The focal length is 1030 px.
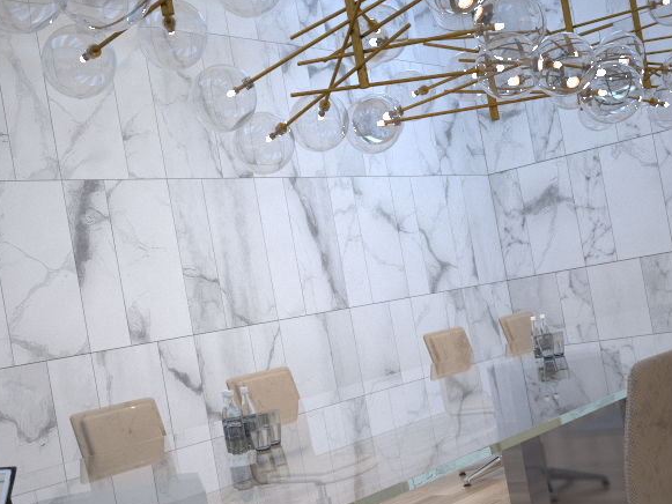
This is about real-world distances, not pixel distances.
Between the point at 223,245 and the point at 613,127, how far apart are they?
483cm

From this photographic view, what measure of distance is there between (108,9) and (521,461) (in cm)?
311

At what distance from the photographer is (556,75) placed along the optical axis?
14.6 feet

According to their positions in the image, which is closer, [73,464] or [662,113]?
[73,464]

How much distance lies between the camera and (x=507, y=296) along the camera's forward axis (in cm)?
1189

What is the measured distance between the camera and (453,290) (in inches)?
434

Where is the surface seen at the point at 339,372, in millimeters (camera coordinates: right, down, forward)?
(32, 1105, 9333)

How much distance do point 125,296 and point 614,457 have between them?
403 cm

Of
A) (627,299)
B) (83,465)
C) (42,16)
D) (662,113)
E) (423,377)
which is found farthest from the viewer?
(627,299)

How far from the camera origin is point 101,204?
757 cm

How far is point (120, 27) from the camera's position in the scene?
2.87 m

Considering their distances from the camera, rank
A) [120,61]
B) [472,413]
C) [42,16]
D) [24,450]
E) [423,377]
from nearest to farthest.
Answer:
1. [42,16]
2. [472,413]
3. [423,377]
4. [24,450]
5. [120,61]

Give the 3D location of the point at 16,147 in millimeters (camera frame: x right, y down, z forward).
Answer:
(-2199, -719, 7093)

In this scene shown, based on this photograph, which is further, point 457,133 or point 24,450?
point 457,133

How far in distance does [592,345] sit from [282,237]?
4.10 m

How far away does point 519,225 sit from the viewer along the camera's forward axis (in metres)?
11.8

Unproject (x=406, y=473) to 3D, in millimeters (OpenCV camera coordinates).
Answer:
(170, 535, 2458)

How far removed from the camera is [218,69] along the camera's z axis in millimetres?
4251

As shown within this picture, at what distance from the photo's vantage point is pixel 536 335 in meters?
5.14

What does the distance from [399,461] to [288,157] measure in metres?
2.25

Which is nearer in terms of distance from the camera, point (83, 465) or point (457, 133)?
point (83, 465)

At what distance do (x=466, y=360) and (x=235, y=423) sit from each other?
9.19 feet

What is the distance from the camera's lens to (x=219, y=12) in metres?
8.92
